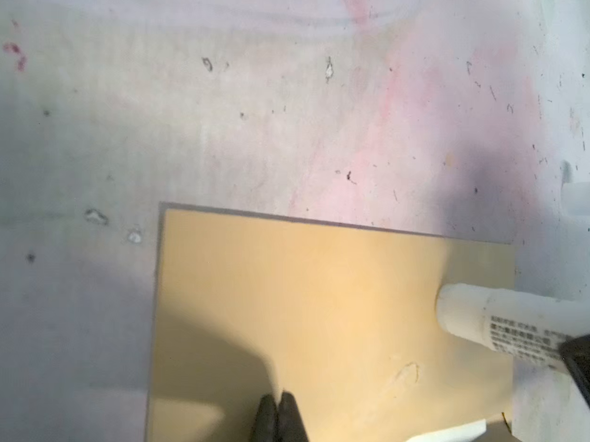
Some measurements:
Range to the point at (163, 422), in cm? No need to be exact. Looks like 8 cm.
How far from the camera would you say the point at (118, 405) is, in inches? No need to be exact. Approximately 3 in.
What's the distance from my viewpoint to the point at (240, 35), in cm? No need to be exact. The depth is 9 cm.
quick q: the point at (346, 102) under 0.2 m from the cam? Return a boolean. true
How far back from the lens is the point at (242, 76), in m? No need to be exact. Roughly 0.09 m from the viewpoint.
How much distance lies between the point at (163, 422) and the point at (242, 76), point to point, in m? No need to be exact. They're about 0.09 m apart.
